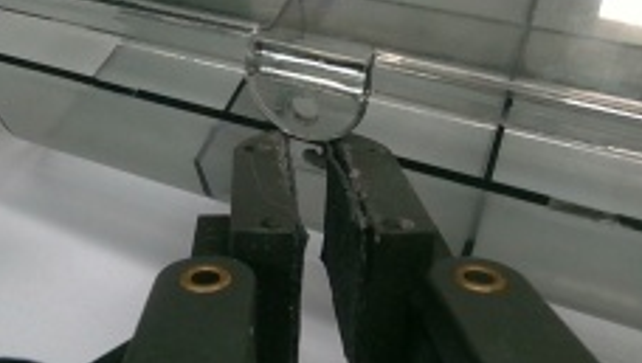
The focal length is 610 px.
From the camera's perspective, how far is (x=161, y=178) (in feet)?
0.459

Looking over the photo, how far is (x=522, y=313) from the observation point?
0.206 feet

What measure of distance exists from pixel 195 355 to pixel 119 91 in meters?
0.075

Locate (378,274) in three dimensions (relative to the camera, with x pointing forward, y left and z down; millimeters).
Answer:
(71, -6, 11)

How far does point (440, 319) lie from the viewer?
0.210ft

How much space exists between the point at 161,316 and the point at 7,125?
0.111 meters

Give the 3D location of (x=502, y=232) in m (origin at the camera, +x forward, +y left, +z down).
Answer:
(0.108, -0.031, 0.009)

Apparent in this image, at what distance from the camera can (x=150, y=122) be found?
12.0cm

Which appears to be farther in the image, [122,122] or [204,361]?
[122,122]

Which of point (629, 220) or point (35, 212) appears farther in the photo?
point (35, 212)

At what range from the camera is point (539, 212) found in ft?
0.326

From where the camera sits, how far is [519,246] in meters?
0.109

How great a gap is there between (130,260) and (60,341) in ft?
0.079

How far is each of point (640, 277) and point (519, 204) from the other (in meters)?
0.024

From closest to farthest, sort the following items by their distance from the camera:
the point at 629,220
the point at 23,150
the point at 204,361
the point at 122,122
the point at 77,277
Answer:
1. the point at 204,361
2. the point at 629,220
3. the point at 122,122
4. the point at 77,277
5. the point at 23,150

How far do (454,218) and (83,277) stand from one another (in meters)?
0.090

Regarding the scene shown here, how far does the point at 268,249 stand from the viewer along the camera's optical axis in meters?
0.067

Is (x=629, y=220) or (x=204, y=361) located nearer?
(x=204, y=361)

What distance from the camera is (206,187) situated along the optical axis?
13.5 cm

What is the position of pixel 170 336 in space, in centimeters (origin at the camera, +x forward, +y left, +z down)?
(5.6, 1.4, 1.4)

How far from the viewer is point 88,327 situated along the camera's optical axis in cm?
13.7

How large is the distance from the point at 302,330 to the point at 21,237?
0.251ft

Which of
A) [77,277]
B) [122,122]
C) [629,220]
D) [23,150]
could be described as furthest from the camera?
[23,150]
